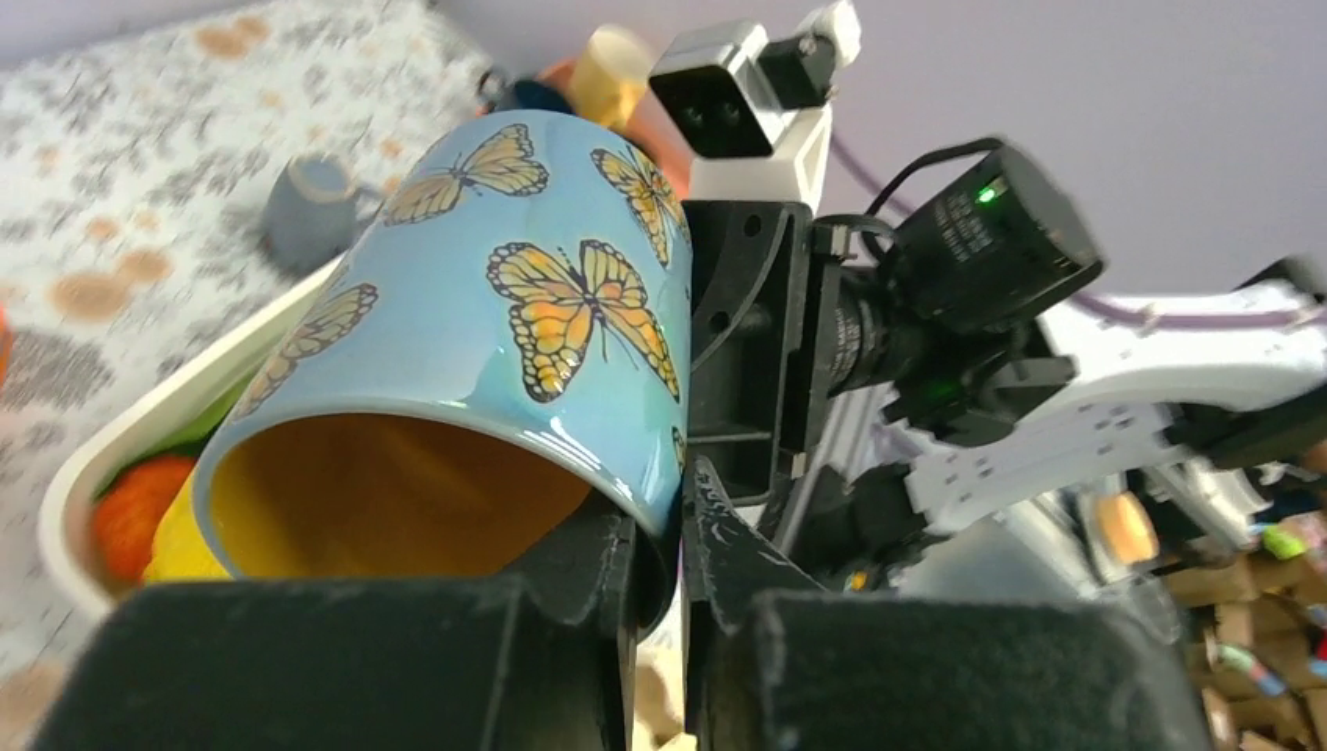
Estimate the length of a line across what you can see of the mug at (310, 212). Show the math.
True span ~ 9.1 cm
Endpoints: (271, 257), (349, 171)
Apparent span = sqrt((349 - 271)**2 + (257 - 171)**2) = 116 px
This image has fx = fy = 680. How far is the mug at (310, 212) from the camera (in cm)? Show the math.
Depth = focal length * true span / apparent span = 680 * 9.1 / 116 = 53.3 cm
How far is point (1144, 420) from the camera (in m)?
0.470
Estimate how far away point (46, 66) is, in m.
0.508
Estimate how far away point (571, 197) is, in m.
0.141
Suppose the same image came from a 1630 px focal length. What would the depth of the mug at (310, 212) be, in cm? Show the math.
Depth = focal length * true span / apparent span = 1630 * 9.1 / 116 = 127.9 cm
